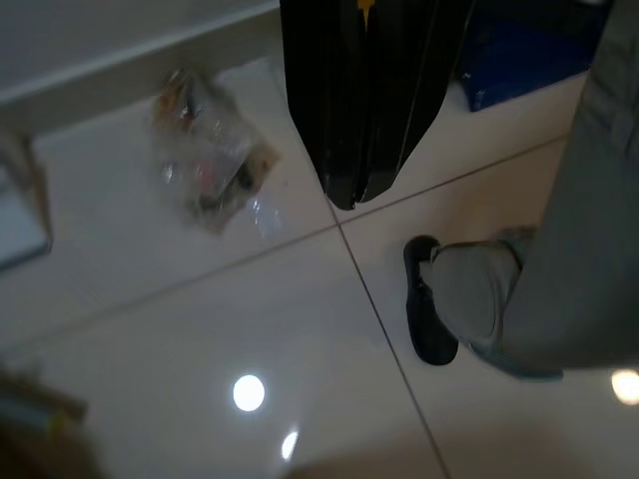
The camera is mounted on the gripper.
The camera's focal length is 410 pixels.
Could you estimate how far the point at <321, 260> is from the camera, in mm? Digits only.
629
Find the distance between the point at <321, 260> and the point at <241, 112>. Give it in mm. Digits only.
262
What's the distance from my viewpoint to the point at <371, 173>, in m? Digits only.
0.083
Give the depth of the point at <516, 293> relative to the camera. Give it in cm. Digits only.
22.8
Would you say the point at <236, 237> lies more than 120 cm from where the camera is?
Nope
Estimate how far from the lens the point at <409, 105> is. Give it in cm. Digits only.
7.2
